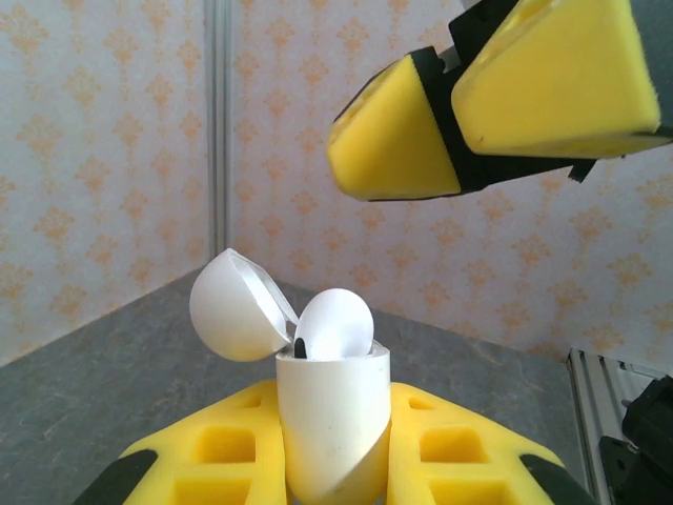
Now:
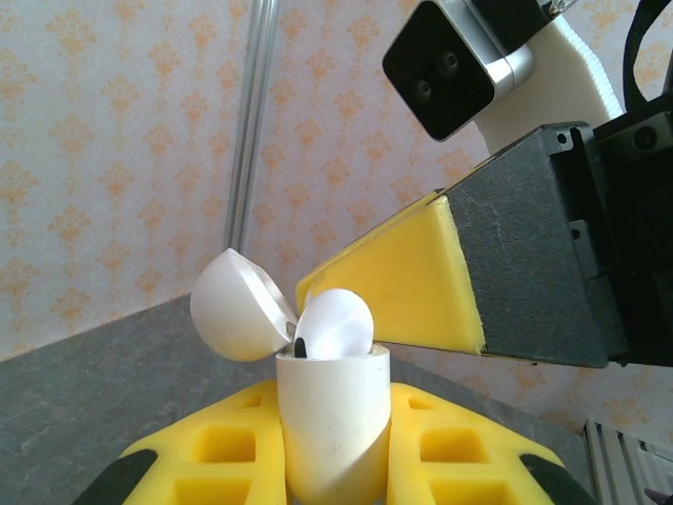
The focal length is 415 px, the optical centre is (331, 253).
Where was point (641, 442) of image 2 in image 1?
[621, 362]
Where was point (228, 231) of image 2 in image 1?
[212, 212]
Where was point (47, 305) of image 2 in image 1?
[46, 304]
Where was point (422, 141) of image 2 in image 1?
hidden
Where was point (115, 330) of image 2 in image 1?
[115, 320]
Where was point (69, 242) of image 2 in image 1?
[57, 241]
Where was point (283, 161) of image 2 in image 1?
[256, 135]
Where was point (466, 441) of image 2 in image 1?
on the gripper
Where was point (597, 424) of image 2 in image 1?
[580, 351]
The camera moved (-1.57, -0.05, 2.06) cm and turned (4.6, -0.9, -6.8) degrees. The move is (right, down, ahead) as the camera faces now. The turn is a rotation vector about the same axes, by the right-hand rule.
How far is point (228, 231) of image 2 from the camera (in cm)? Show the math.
Match in image 1: (212, 212)
Lens distortion: small
With the camera's turn undone = (212, 212) rotated by (-4.6, 0.9, 6.8) degrees = (223, 232)
Shift in x = 223 - 228 = -5 px, too small to triangulate
Depth ≈ 88.2 cm
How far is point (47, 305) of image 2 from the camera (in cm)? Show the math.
Match in image 1: (46, 304)
Lens distortion: small
With the camera's turn undone = (46, 304) rotated by (-4.6, 0.9, 6.8) degrees = (47, 303)
Shift in y = 303 - 305 = -2 px, too small to triangulate
Depth ≈ 58.5 cm
